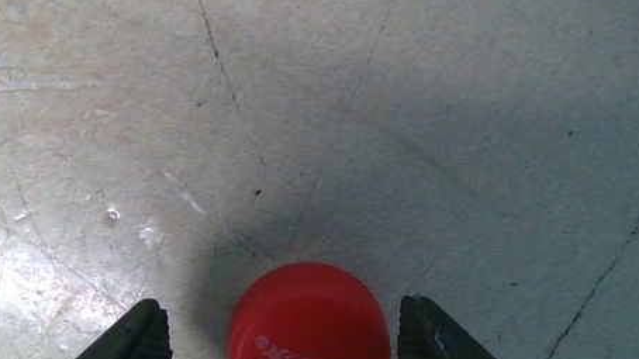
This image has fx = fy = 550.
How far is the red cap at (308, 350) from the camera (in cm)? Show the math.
Actual span ≈ 2.8 cm
Edge pixels: (227, 350), (390, 350)
Apparent span = 390 - 227 = 163 px
Distance = focal length × actual span / apparent span = 550 × 2.8 / 163 = 9.4 cm
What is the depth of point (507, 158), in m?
0.103
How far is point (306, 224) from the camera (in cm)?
10.5
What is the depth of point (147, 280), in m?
0.106
